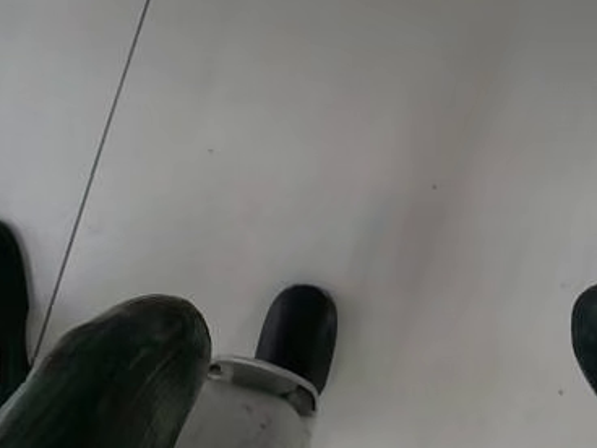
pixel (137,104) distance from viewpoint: 25.3 inches
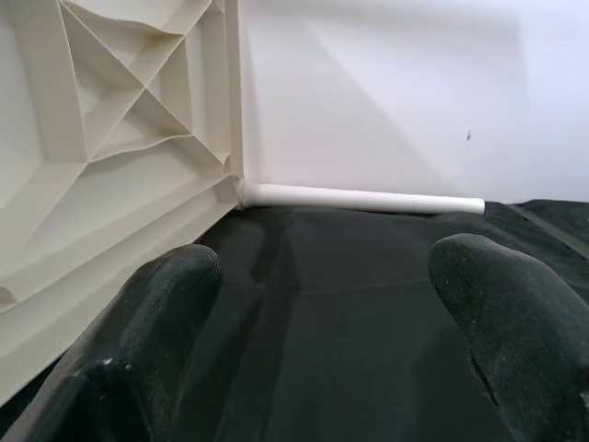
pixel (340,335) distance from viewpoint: 10.1 inches
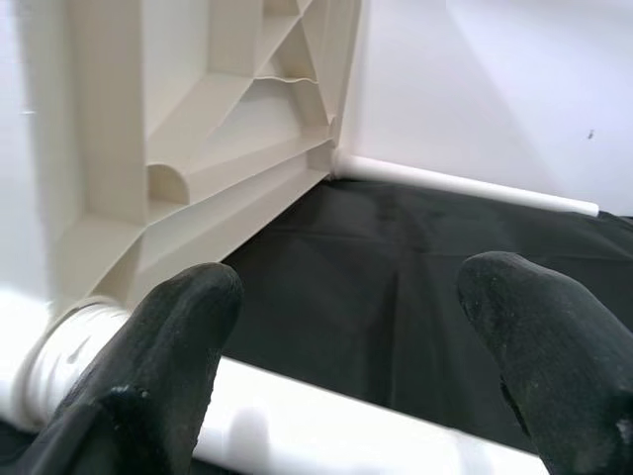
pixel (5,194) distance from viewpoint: 6.2 inches
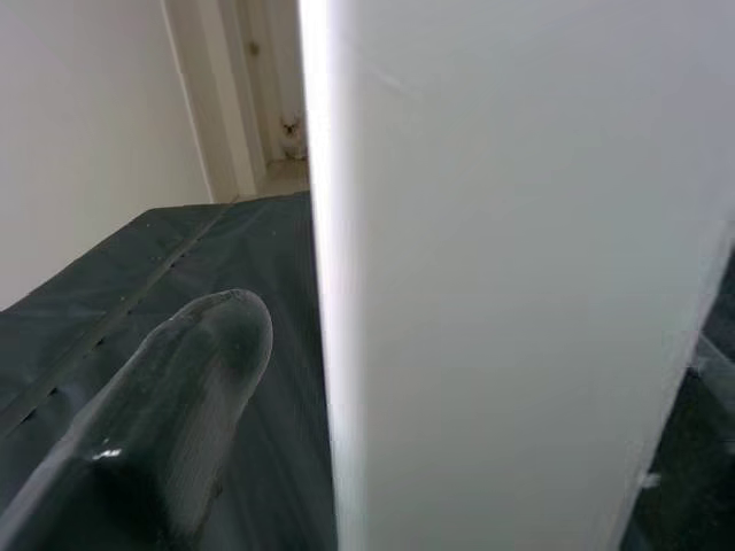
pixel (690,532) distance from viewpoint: 2.5 inches
